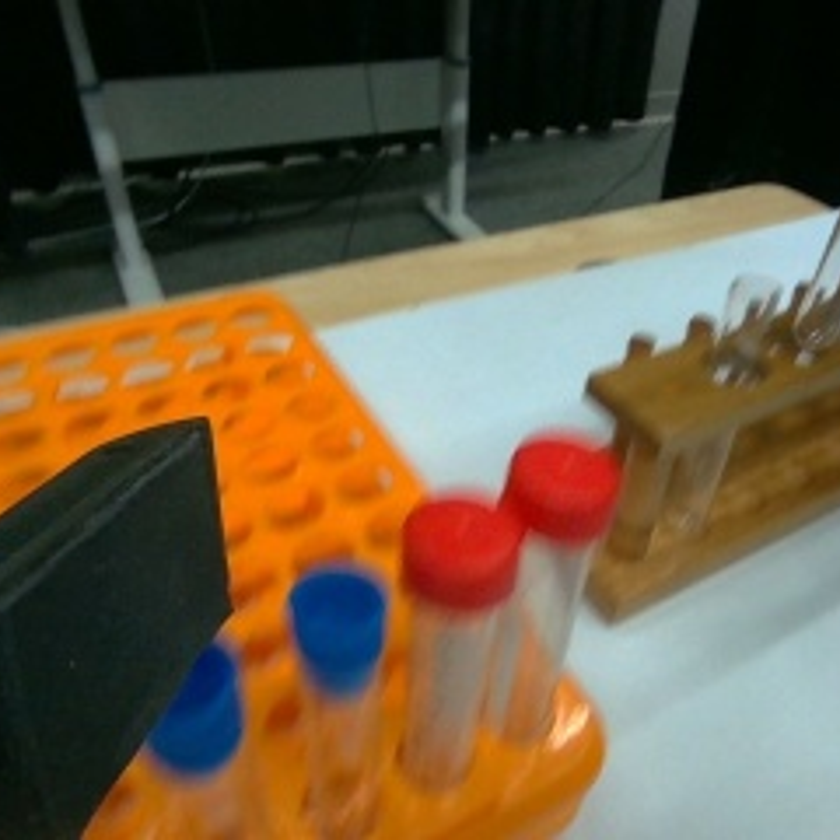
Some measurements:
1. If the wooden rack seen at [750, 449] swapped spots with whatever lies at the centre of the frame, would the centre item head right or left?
right
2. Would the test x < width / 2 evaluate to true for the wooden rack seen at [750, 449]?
no
